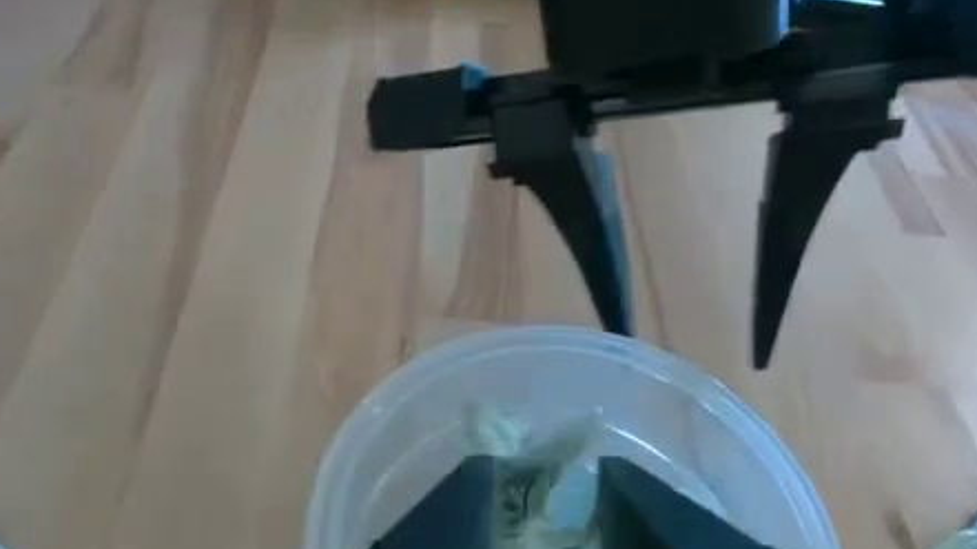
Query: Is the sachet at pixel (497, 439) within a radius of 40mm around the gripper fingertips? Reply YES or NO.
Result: NO
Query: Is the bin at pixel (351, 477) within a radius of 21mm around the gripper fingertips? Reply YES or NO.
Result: NO
